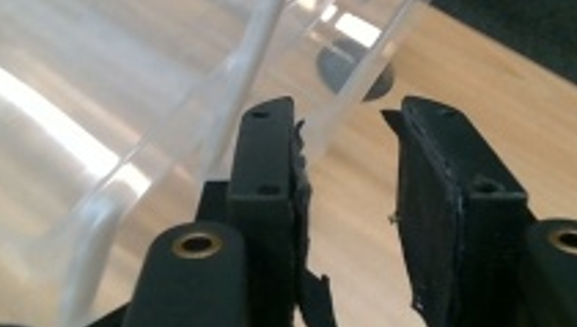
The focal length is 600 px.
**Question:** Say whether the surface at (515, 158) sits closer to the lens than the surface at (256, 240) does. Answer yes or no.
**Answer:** no

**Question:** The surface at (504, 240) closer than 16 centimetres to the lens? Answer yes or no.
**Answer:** yes

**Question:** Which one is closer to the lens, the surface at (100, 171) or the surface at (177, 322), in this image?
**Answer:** the surface at (177, 322)

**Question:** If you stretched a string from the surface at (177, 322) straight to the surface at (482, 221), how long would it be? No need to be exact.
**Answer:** around 4 centimetres

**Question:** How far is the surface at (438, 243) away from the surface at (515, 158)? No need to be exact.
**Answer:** around 29 centimetres

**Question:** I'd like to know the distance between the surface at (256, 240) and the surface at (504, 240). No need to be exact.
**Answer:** around 3 centimetres

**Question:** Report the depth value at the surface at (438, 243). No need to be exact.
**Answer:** around 8 centimetres

